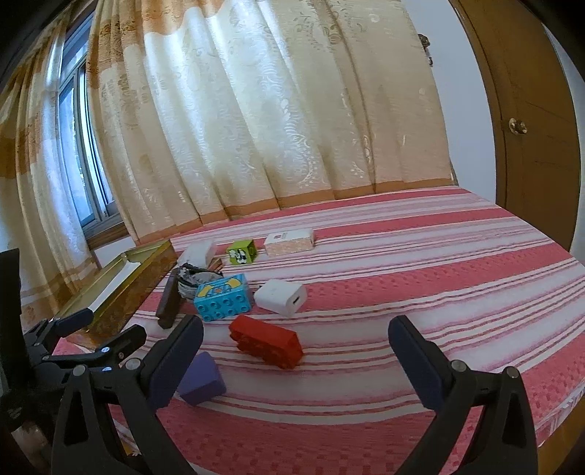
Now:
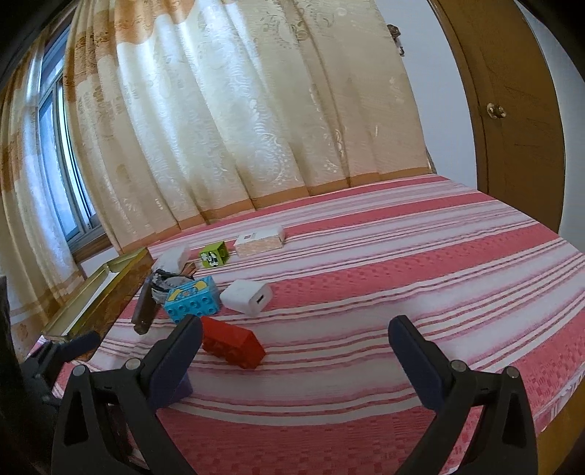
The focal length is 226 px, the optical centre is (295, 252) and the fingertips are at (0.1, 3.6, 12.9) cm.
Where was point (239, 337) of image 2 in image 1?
[282, 338]
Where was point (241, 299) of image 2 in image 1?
[276, 299]
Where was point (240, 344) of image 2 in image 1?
[284, 344]
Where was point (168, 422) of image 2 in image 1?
[198, 422]
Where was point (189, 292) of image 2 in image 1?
[222, 289]
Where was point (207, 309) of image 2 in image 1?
[240, 307]
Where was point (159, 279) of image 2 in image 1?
[186, 274]
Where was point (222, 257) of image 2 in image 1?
[251, 254]
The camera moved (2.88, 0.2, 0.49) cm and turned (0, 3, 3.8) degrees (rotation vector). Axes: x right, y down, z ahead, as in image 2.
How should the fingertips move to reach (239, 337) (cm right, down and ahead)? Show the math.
Match in image 1: (282, 338)
Lens distortion: too large to triangulate
Depth: about 15.9 cm
Right of the camera: about -4.2 cm
Down from the camera: about 6.5 cm
Offset = (right, down, depth) - fingertips = (-4.2, 6.5, 15.9) - (0.1, 3.6, 12.9) = (-4.3, 2.9, 3.0) cm
Between the fingers? no
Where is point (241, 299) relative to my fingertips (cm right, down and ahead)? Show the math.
Match in image 1: (276, 299)
Lens distortion: too large to triangulate
Depth: about 22.3 cm
Right of the camera: about -5.6 cm
Down from the camera: about 4.9 cm
Offset = (right, down, depth) - fingertips = (-5.6, 4.9, 22.3) - (0.1, 3.6, 12.9) = (-5.7, 1.3, 9.4) cm
Between the fingers? no
